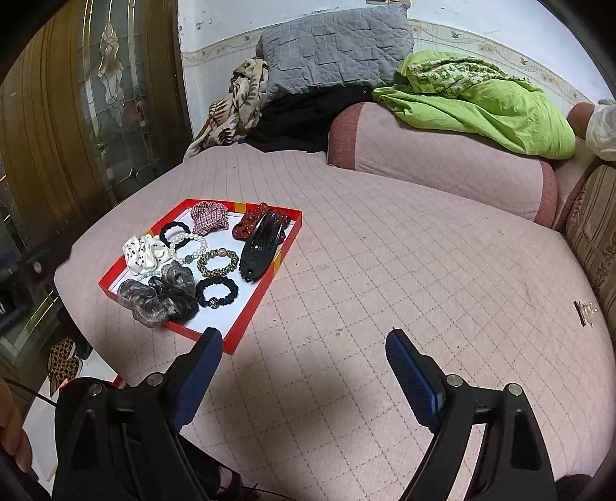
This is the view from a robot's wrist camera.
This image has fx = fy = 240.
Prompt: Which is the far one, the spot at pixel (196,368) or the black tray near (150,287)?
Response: not found

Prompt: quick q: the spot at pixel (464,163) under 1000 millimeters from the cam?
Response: yes

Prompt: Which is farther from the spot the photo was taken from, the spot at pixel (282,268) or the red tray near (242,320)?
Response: the spot at pixel (282,268)

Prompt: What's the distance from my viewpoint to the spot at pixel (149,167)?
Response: 927 millimeters

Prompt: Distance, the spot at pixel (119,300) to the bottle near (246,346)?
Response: no bottle in this image

